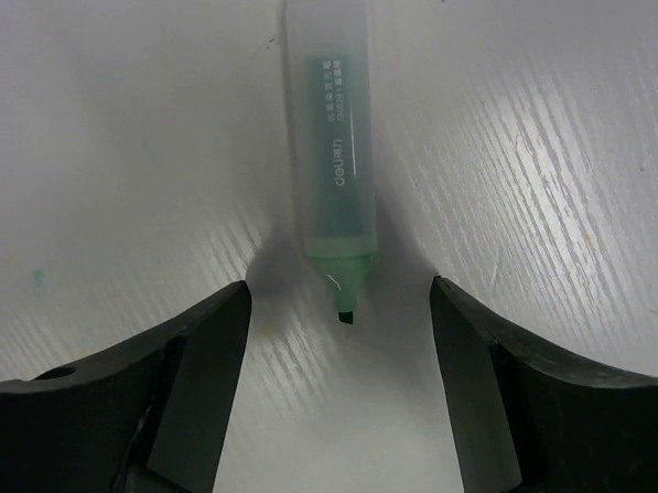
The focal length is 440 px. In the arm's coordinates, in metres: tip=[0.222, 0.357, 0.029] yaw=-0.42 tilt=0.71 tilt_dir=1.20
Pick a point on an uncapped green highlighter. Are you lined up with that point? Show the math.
Uncapped green highlighter: pixel (331, 152)
Where the gripper would land if lowered vertically: (339, 288)
Gap right in the picture ≈ -0.002 m
Gap up in the picture ≈ 0.045 m
Picture right, in the arm's axes = (cos(yaw), sin(yaw)) = (cos(-0.42), sin(-0.42)) = (0.913, -0.408)
Picture up, in the arm's axes = (-sin(yaw), cos(yaw)) = (0.408, 0.913)
Move = gap right * picture right + gap up * picture up = -0.002 * (0.913, -0.408) + 0.045 * (0.408, 0.913) = (0.017, 0.042) m
Target = tip + move = (0.222, 0.357) + (0.017, 0.042) = (0.239, 0.399) m
Length of the move = sqrt(0.017^2 + 0.042^2) = 0.045 m
Lined up (within 0.02 m)? 0.045 >= 0.02, so no
